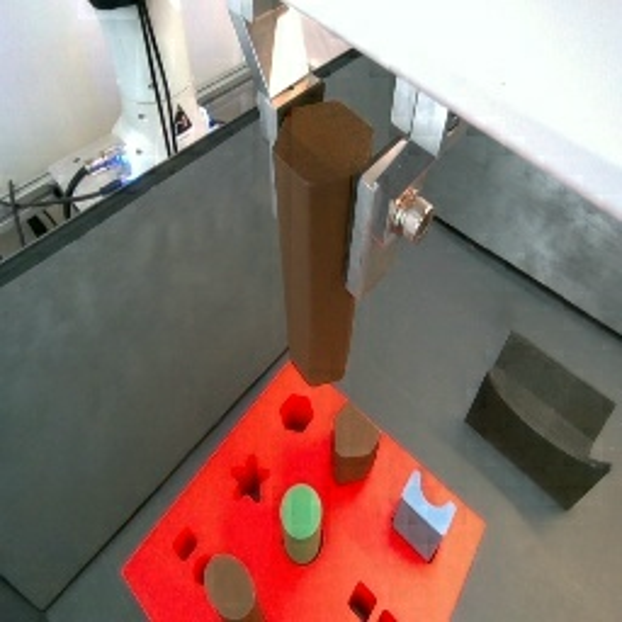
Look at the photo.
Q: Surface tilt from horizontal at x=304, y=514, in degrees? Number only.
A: 0
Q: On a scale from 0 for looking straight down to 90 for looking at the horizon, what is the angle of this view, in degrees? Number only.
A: 42
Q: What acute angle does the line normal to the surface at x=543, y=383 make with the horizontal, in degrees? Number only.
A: 39
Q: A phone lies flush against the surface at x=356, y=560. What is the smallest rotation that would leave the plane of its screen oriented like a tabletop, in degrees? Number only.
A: 1
